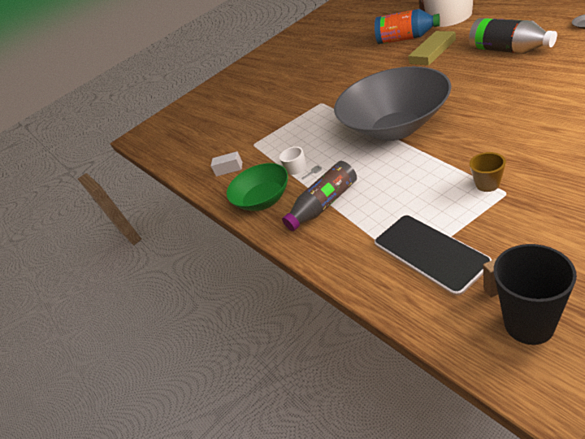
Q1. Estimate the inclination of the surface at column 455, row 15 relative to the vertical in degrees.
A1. 6 degrees

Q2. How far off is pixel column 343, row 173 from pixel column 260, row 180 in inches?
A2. 8in

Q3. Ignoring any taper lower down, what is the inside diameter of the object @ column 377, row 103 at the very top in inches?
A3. 8in

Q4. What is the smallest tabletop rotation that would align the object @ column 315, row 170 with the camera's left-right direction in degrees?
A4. 32 degrees

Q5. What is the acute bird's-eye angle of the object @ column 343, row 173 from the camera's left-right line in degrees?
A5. 43 degrees

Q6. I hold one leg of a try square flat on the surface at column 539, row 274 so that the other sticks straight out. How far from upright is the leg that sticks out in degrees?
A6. 83 degrees

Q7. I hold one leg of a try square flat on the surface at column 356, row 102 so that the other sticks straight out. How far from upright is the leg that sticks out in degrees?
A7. 48 degrees

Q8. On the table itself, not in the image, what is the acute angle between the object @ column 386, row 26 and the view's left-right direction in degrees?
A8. 19 degrees

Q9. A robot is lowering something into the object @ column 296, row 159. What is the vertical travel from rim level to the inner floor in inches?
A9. 1in

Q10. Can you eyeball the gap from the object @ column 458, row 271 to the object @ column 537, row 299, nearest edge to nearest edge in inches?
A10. 2in

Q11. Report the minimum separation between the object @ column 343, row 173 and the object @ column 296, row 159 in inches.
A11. 3in

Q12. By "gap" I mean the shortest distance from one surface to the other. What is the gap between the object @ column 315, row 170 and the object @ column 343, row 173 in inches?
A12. 2in

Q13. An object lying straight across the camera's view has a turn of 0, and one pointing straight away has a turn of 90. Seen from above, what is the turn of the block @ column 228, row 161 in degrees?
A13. 0 degrees

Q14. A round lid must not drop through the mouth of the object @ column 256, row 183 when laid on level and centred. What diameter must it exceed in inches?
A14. 5in

